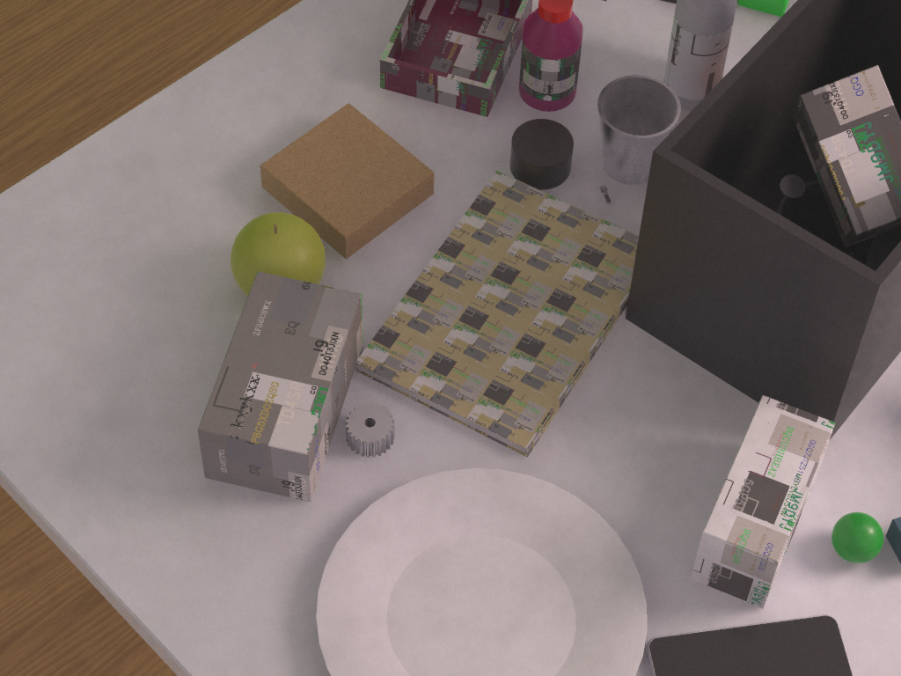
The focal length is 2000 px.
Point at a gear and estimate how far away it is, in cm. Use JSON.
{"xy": [369, 429], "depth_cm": 159.6}
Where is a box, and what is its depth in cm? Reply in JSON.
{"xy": [854, 152], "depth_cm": 154.3}
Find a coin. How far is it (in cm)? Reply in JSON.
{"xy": [792, 187], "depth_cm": 163.8}
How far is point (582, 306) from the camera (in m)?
1.681
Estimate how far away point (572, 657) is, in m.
1.506
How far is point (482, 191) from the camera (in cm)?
174.9
